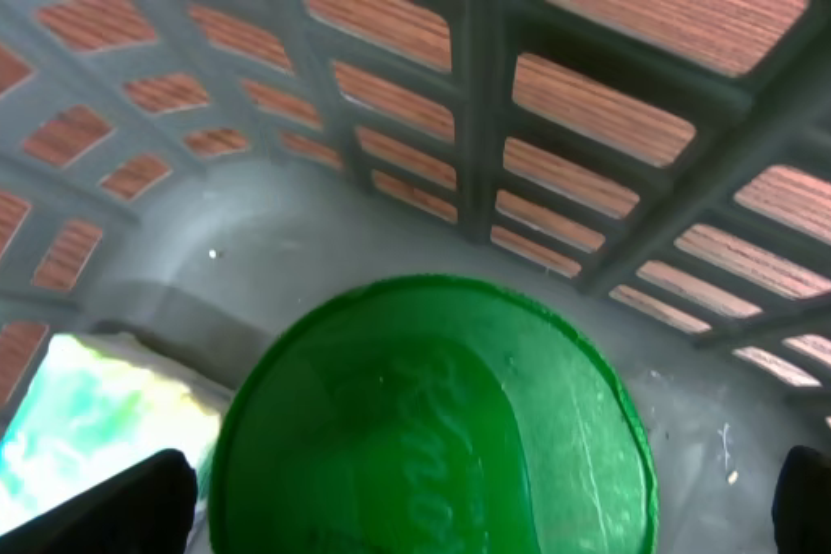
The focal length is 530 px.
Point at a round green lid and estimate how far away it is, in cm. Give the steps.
Pixel: (435, 460)
Opposite edges: (223, 429), (641, 429)
Size in pixels = 641 − 223 = 418 px
Physical size ≈ 6.1 cm
Depth = focal length × physical size / size in pixels = 530 × 6.1 / 418 = 7.7 cm
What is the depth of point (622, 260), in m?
0.116
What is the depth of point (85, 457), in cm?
13.5
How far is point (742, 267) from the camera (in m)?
0.092
